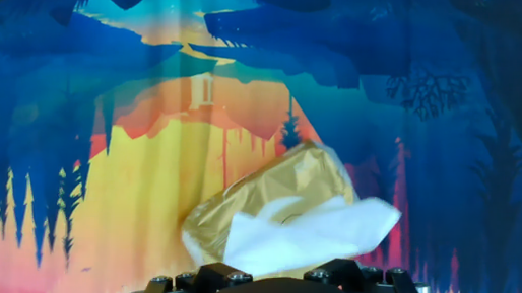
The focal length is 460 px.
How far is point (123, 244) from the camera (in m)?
0.394
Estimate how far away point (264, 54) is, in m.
0.398
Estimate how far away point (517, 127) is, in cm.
41.1
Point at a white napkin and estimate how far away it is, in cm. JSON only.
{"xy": [341, 230], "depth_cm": 31.6}
